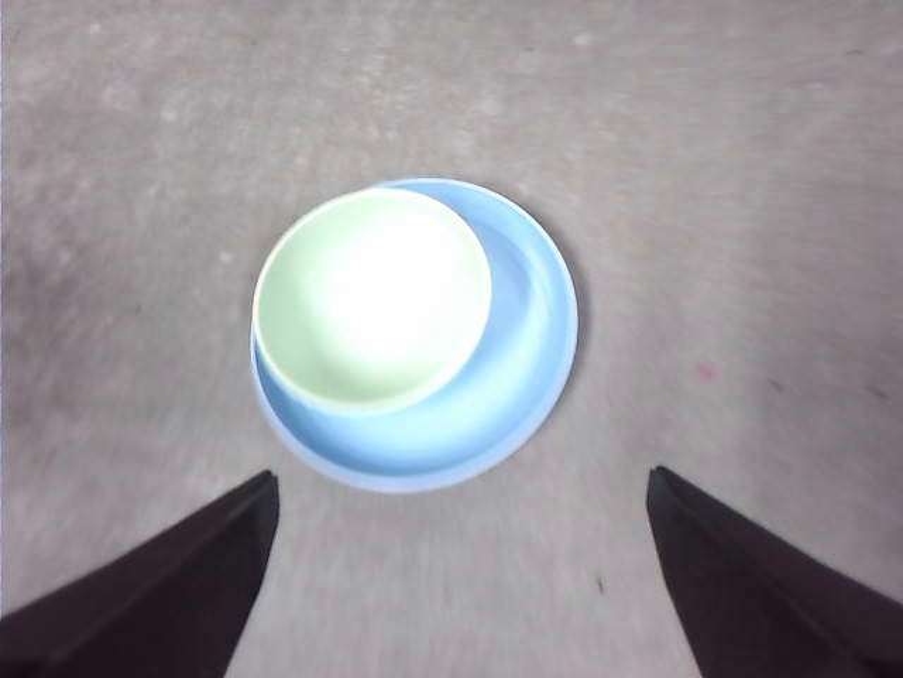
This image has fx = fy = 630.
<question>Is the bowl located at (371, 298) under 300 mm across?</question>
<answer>Yes</answer>
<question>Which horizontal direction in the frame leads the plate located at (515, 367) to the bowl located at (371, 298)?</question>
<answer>Left</answer>
